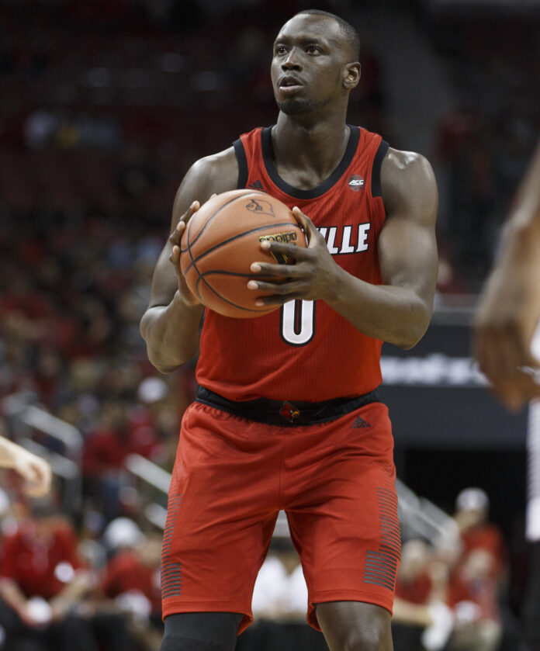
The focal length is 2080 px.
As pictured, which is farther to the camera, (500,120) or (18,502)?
(500,120)

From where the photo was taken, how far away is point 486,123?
1298 inches

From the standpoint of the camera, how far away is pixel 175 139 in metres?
33.6

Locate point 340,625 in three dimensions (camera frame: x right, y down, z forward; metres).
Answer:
(0.22, 0.93, 6.40)

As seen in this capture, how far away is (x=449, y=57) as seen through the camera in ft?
125

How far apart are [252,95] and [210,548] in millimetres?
27511

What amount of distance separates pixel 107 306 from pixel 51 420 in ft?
17.6

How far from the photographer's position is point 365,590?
21.3 feet

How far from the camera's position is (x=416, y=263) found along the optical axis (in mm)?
6832

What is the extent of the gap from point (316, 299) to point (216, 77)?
29.1 metres

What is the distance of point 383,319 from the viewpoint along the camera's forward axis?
6.45m

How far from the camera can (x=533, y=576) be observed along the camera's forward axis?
5.92 metres

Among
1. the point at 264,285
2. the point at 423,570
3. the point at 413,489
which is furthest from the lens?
the point at 413,489

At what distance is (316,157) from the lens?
737 cm

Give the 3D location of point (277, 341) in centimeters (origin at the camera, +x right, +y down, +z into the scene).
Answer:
(2, 6, 702)

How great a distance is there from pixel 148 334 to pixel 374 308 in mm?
1080

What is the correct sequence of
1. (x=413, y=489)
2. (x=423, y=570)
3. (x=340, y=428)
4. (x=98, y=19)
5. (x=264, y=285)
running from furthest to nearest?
(x=98, y=19), (x=413, y=489), (x=423, y=570), (x=340, y=428), (x=264, y=285)

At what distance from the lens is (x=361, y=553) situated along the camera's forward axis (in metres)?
6.61

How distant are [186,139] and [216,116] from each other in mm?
599

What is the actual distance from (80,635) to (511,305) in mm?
12377

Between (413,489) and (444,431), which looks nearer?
(444,431)

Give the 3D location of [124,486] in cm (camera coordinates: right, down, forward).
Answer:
(-150, 166, 2144)

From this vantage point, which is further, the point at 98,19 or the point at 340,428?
the point at 98,19
